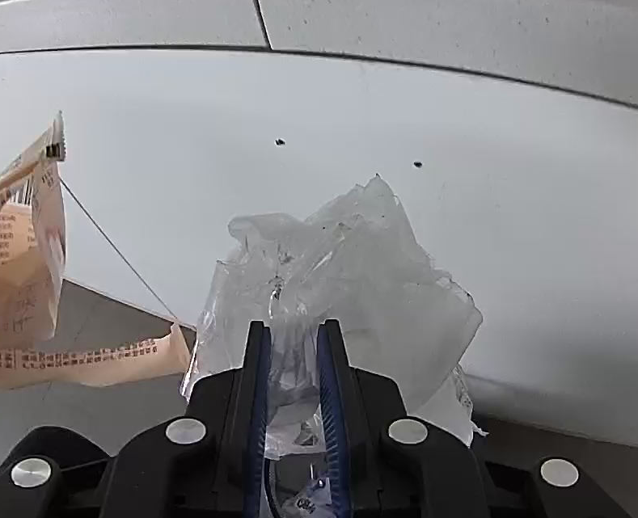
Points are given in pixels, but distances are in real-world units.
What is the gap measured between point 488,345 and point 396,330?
1.399 feet

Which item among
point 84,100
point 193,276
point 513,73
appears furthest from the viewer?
point 193,276

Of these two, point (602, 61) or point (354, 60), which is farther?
point (354, 60)

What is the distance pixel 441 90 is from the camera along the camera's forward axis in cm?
24.0

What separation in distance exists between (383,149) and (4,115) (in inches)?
16.50

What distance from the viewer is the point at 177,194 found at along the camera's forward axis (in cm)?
46.8

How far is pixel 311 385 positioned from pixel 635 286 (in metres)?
0.319

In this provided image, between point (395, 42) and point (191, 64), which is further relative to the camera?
point (191, 64)

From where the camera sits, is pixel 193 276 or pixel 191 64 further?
pixel 193 276

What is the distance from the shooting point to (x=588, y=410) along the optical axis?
615mm

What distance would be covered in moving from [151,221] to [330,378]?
1.633 feet

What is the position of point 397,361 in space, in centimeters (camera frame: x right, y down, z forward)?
(2.3, 3.0, 14.2)

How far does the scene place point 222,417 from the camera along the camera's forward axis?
3.50 inches

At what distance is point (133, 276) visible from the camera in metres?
0.799

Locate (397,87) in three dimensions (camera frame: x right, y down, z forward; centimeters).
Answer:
(4.2, -8.9, 24.9)

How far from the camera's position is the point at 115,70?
1.035 ft

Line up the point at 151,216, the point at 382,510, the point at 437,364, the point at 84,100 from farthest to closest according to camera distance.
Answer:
the point at 151,216 > the point at 84,100 > the point at 437,364 > the point at 382,510

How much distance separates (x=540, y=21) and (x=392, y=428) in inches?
7.20

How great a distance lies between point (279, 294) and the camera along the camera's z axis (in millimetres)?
134

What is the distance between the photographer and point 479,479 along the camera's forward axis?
2.80 inches

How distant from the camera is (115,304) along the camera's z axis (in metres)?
1.072

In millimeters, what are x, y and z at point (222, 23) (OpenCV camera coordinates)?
(-51, -127, 244)

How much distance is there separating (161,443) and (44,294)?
3.06 inches
